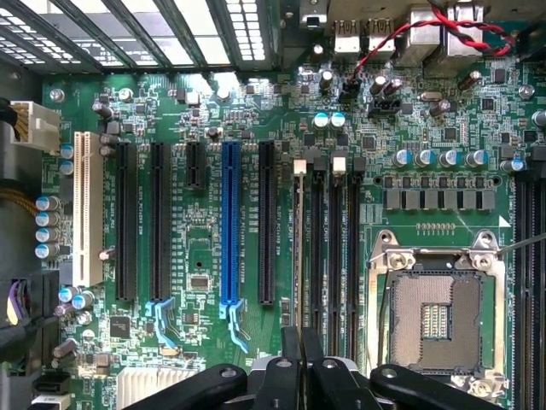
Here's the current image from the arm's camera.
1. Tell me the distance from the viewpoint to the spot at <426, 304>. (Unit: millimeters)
Approximately 189 millimeters.
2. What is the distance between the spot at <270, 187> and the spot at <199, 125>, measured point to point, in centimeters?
Approximately 5.6 centimeters.
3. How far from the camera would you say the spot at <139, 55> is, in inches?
Approximately 7.1 inches.
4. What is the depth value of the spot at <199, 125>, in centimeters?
Approximately 19.7 centimeters.
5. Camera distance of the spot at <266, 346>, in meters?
Approximately 0.194 meters.
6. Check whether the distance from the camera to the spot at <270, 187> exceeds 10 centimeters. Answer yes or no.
Yes.
